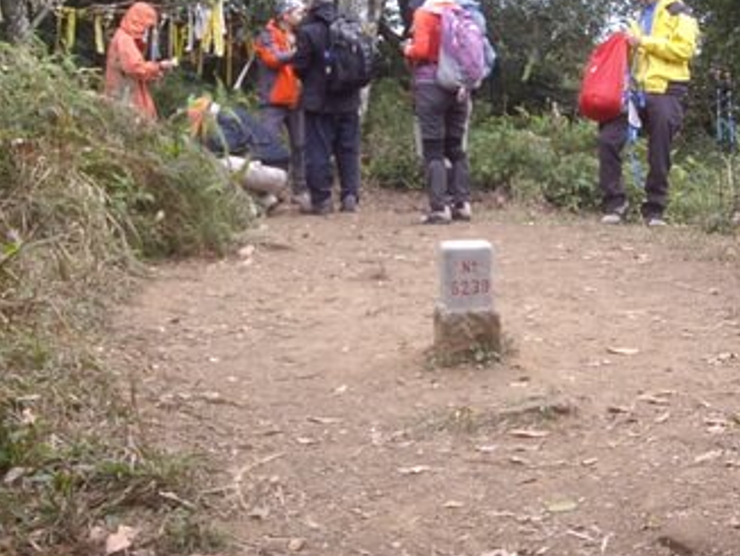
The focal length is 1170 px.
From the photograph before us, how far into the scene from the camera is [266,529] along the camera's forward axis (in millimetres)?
3094

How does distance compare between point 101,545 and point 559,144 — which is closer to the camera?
point 101,545

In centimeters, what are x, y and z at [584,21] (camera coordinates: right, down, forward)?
(298, -357, 1595)

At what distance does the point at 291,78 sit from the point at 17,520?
6788 mm

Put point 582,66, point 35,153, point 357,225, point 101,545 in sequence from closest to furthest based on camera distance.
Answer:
point 101,545 < point 35,153 < point 357,225 < point 582,66

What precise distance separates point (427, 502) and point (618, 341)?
1530 millimetres

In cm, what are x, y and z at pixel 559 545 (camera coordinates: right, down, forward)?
(49, 68, 299)

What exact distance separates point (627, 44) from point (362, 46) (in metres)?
1.97

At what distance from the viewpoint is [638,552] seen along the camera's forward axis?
292 centimetres

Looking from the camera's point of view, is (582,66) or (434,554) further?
(582,66)

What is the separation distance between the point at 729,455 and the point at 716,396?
49 cm

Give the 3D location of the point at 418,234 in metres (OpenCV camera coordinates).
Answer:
(0.32, -0.28, 7.56)

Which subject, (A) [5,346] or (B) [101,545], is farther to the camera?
(A) [5,346]

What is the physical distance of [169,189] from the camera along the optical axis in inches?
250

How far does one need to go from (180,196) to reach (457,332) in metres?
2.66

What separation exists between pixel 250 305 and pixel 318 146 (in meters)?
3.48

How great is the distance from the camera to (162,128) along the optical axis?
22.0 ft

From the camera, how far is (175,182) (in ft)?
20.9

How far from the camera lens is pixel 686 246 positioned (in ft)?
21.1

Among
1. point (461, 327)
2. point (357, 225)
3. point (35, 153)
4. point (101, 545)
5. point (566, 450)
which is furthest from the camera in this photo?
point (357, 225)

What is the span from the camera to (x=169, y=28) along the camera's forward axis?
12699 millimetres

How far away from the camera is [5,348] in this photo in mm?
3710

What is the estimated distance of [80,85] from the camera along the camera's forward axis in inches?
255
